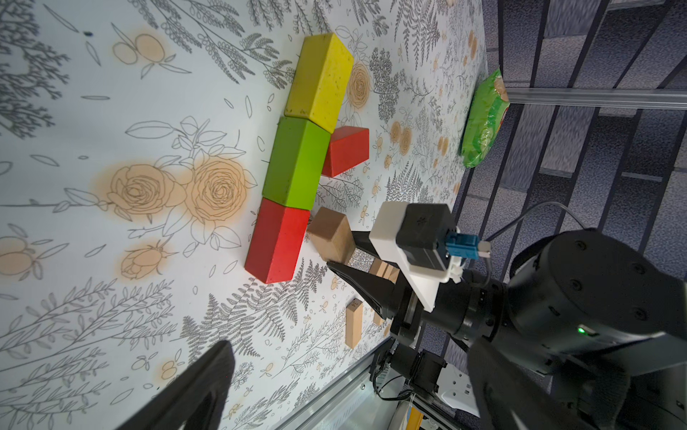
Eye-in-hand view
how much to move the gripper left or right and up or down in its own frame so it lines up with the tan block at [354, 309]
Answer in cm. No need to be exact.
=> 1 cm right, then 19 cm down
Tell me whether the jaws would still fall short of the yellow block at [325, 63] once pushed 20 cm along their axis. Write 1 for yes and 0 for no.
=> 0
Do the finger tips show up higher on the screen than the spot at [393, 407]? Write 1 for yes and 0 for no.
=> 1
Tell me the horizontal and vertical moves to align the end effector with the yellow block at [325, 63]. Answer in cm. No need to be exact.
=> 2 cm left, then 10 cm up
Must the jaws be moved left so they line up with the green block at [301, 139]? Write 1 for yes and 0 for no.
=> 1
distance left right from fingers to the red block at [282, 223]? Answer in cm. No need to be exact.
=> 5 cm left
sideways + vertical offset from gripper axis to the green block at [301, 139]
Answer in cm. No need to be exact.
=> 3 cm left, then 5 cm up
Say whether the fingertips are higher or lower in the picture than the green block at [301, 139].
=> Lower
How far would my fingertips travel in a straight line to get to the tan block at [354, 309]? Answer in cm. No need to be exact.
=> Approx. 27 cm
